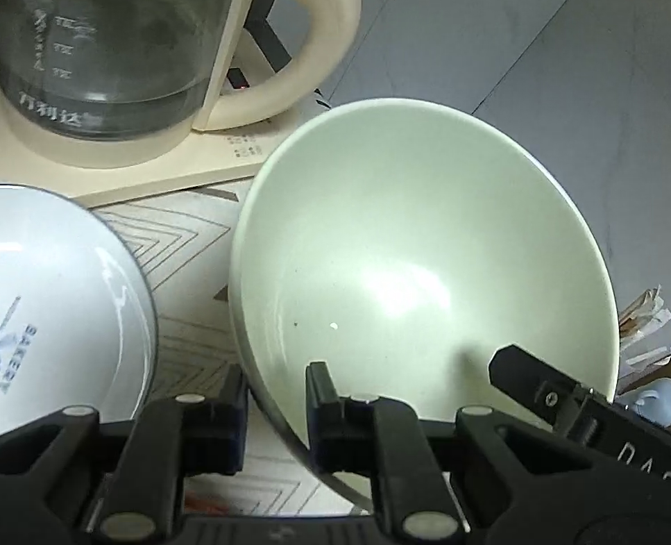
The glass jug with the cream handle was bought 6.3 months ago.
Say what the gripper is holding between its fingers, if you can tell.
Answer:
The gripper's fingers are right by the rim of the pale green bowl, but it isn't clear whether they are gripping it.
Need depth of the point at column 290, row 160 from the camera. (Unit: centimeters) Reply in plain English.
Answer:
Roughly 16.8 cm.
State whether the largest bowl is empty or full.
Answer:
The largest bowl is empty.
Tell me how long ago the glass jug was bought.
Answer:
6.3 months ago
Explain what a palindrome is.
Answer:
A palindrome is a word or phrase that reads the same forwards and backwards.
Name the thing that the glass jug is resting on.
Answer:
The glass jug is on a cream-coloured base.
